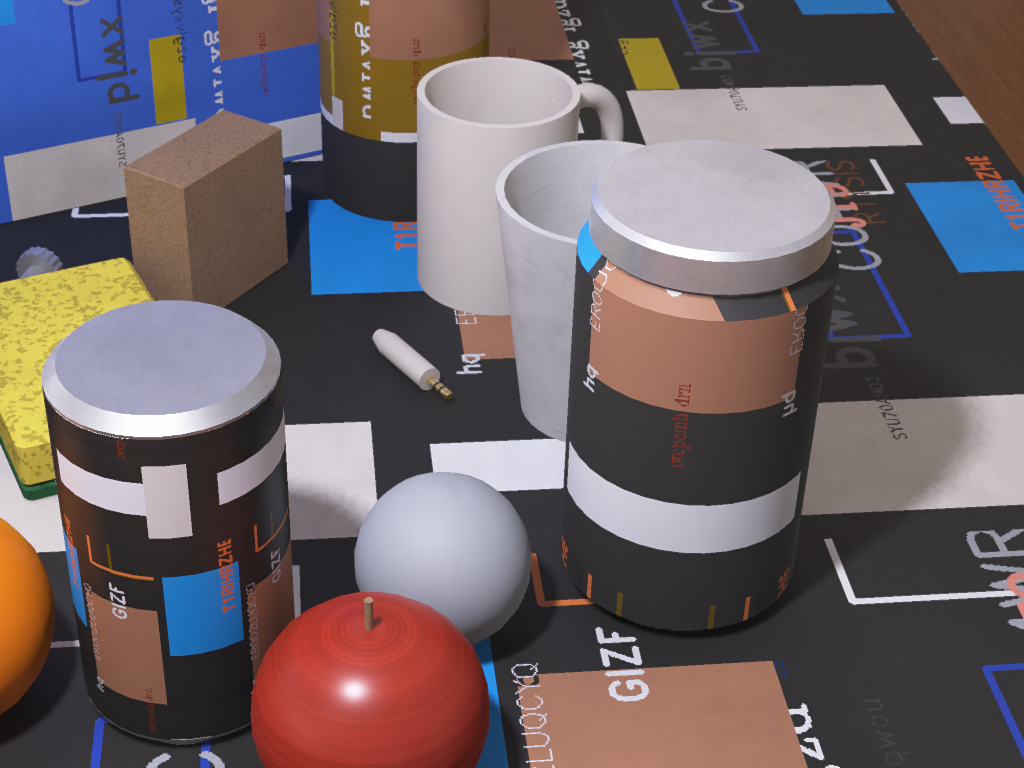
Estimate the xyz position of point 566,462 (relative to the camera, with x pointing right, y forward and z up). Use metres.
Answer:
(0.018, 0.595, -0.026)

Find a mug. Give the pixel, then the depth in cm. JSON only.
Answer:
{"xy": [477, 162], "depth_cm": 71.4}

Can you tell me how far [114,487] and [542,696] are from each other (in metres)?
0.158

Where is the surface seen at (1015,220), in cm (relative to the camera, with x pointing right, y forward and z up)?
(23.2, 83.4, 7.5)

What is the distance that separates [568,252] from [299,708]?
0.663ft

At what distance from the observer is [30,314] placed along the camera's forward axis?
2.285 ft

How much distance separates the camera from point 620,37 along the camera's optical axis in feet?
3.250

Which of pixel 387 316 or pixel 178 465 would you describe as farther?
pixel 387 316

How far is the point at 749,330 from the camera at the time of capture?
1.720 feet

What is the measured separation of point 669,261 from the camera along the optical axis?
20.38 inches

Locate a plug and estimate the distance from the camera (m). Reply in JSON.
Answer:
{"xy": [409, 362], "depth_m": 0.708}

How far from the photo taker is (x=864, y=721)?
566 mm

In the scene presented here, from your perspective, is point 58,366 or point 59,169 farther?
point 59,169

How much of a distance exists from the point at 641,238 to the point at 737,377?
0.051 m

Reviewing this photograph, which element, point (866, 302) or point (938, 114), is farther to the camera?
point (938, 114)

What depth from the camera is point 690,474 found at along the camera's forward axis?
55.3 centimetres

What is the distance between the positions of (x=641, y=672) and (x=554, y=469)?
0.359 feet

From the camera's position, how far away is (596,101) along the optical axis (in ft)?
2.510

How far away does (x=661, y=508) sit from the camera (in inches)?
22.15
